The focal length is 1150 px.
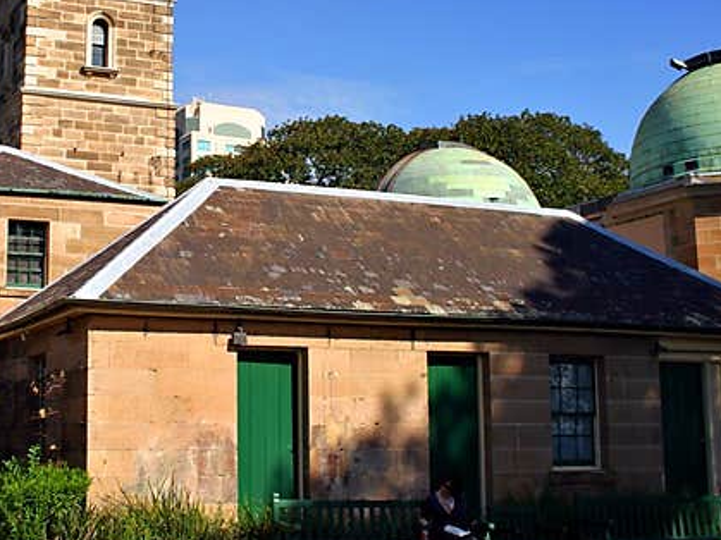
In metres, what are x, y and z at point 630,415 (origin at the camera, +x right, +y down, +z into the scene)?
(3.95, 2.15, 17.70)

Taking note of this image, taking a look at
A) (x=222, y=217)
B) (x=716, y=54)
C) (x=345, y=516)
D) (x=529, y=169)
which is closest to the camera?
(x=345, y=516)

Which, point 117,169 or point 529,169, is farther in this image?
point 529,169

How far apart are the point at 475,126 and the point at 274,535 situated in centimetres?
3790

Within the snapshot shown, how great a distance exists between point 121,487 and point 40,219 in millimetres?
12919

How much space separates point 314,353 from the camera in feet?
50.0

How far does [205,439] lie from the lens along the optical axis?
14.4 meters

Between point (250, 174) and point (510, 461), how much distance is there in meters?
34.6

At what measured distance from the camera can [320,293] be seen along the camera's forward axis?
15.6 metres

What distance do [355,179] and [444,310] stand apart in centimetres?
3264

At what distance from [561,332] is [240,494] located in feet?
17.7

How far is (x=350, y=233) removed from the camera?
1789cm

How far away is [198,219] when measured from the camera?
16575 mm

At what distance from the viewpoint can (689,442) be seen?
61.1ft

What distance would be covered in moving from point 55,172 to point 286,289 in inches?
515

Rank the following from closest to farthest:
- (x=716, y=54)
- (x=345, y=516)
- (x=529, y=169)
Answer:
1. (x=345, y=516)
2. (x=716, y=54)
3. (x=529, y=169)

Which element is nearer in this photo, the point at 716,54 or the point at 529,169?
the point at 716,54

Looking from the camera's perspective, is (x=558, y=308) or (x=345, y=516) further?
(x=558, y=308)

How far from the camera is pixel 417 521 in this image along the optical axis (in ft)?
47.2

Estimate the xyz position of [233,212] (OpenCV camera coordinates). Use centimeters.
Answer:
(-191, -87, 1718)

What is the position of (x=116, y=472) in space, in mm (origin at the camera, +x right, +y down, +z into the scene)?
(-2942, 2444, 13689)

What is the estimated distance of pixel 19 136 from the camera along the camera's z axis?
32426mm

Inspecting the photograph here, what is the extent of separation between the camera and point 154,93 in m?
34.4
